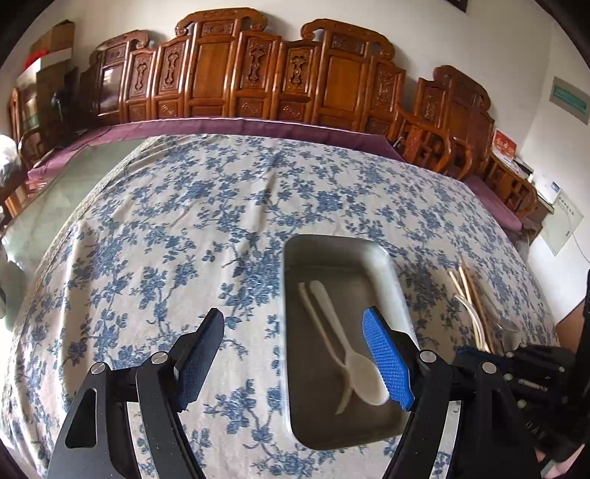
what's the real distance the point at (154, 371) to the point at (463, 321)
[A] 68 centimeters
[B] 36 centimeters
B

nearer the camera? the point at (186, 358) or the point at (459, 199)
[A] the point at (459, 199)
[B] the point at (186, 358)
B

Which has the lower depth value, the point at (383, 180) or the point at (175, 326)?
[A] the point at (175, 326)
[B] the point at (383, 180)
A

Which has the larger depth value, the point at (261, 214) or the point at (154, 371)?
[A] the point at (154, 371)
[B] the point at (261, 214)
B

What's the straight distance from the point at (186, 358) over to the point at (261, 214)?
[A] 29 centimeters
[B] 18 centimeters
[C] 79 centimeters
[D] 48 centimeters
A

